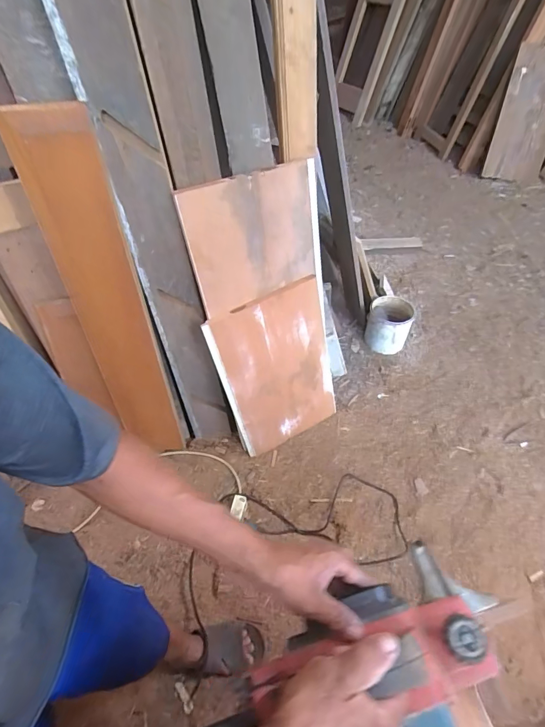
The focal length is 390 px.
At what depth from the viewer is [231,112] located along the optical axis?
0.840 meters

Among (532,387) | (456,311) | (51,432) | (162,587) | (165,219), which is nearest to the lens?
(51,432)

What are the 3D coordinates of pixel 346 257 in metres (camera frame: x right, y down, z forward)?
(0.327, -0.470, 1.730)

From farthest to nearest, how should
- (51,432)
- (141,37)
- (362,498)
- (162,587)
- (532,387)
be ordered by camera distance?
(532,387)
(362,498)
(162,587)
(141,37)
(51,432)

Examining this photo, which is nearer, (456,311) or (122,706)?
(122,706)

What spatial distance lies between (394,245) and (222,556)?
1.954m

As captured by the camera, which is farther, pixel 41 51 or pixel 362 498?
pixel 362 498

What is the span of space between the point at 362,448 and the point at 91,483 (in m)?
1.108

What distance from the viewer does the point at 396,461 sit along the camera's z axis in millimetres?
1357

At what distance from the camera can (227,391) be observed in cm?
118.4

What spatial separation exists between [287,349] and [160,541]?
27.98 inches

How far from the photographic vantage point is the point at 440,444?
4.542 ft

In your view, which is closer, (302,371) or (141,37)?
(141,37)

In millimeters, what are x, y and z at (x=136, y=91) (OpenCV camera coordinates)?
(-253, -505, 726)

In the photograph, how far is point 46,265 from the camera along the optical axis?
3.316ft

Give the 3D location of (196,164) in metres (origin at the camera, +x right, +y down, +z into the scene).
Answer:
(-0.166, -0.440, 0.863)

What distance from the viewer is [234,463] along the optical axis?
4.479 ft

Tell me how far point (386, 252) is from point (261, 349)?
1.165 meters

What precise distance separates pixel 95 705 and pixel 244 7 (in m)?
1.617

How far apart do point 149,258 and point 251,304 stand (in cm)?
28.4

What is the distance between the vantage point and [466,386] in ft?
5.072

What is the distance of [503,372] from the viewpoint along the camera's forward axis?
1.575 meters

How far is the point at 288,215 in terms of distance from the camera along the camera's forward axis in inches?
38.54
